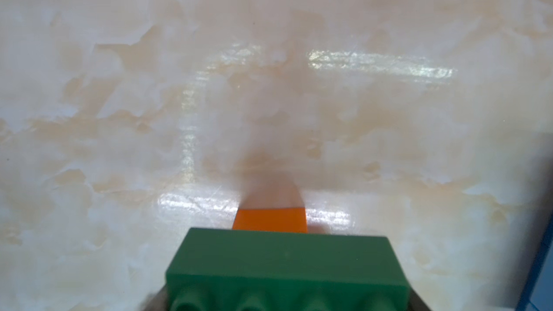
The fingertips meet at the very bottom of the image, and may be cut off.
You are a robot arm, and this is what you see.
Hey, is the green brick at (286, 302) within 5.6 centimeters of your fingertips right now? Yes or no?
Yes.
